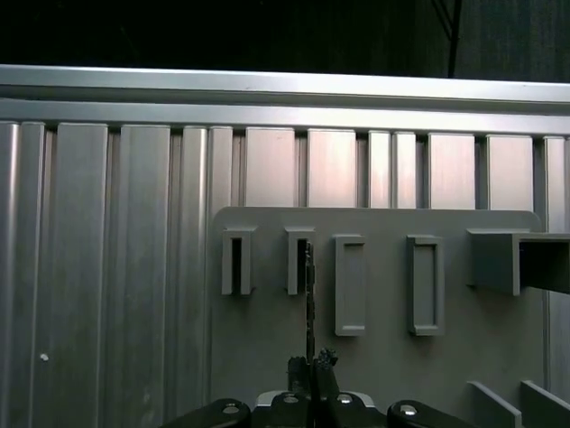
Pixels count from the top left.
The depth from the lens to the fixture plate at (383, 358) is 8.6 inches.
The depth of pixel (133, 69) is 8.9 inches.
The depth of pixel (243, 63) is 41.6 inches.
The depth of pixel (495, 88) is 9.3 inches.
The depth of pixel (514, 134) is 9.3 inches.
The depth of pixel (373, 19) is 42.6 inches.
